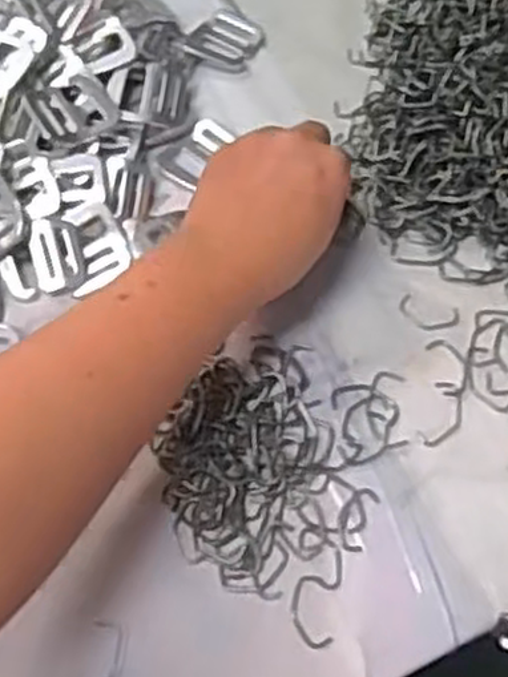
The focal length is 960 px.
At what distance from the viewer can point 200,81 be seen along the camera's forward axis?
0.583 m

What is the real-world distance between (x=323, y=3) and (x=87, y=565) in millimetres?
384

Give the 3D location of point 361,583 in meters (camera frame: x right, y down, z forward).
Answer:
(0.050, 0.114, 0.458)

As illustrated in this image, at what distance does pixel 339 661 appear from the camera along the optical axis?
443 mm

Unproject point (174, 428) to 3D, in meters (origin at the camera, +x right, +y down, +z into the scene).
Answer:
(-0.039, 0.044, 0.479)

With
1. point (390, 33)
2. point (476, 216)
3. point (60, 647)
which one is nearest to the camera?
point (60, 647)

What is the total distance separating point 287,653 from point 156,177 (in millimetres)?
265

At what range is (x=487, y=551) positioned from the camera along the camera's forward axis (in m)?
0.467

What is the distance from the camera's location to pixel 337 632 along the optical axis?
1.470 feet

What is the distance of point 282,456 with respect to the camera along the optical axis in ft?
1.569

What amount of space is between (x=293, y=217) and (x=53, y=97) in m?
0.173

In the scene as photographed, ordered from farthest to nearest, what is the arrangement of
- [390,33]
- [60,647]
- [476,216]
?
[390,33] > [476,216] > [60,647]

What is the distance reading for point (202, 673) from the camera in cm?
44.0

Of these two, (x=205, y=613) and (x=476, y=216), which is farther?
(x=476, y=216)

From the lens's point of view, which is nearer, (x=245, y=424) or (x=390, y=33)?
(x=245, y=424)

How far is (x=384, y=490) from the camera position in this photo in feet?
1.562

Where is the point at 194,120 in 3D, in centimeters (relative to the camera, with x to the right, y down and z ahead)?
(-3.5, -13.1, 56.8)

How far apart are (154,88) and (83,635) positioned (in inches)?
11.96

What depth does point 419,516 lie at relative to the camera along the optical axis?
0.472 meters

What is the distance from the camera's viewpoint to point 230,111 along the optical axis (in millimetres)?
574

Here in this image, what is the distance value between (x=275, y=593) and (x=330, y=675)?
0.042m

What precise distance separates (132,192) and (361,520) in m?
0.217

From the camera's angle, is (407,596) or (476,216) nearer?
(407,596)
